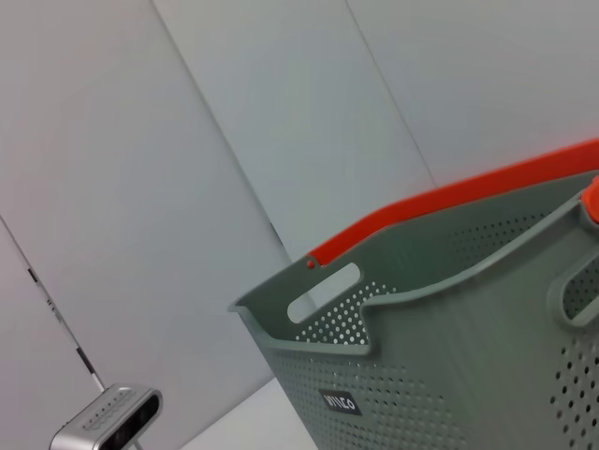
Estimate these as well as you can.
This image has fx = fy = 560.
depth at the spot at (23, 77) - 85.8 cm
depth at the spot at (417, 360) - 35.1 cm
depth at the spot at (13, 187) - 84.0 cm
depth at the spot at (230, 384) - 93.2 cm
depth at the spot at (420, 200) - 65.8 cm
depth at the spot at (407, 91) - 62.3 cm
